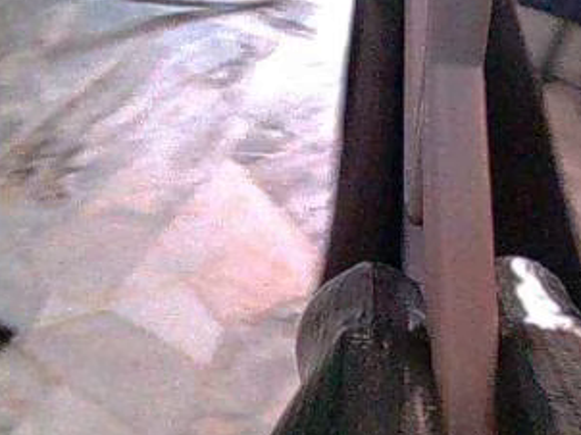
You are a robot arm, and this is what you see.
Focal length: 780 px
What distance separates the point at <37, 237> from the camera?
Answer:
~116 centimeters
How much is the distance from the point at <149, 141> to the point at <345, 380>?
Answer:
~133 centimeters
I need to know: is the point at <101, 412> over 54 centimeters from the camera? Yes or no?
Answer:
Yes
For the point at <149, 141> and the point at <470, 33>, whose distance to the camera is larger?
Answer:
The point at <149, 141>
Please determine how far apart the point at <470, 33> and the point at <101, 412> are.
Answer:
~94 centimeters
